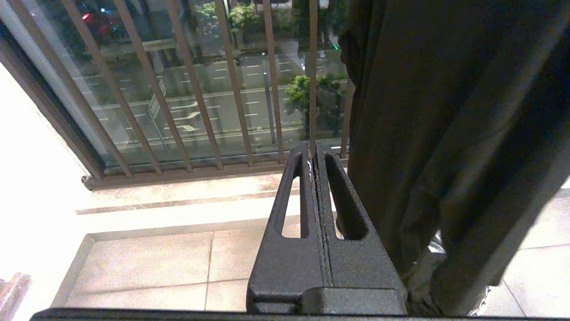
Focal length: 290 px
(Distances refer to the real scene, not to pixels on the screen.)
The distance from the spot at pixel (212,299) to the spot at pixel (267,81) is 0.86 meters.
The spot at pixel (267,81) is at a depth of 0.96 meters.
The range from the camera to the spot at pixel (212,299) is 1.14 meters.
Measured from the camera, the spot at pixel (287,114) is 1.06 meters away.
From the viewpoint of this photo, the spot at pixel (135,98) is 0.97 meters away.
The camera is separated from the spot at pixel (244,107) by 1.03 meters.
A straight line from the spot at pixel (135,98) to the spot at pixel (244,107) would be 0.36 meters long.
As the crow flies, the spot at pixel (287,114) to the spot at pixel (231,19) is 0.37 meters.
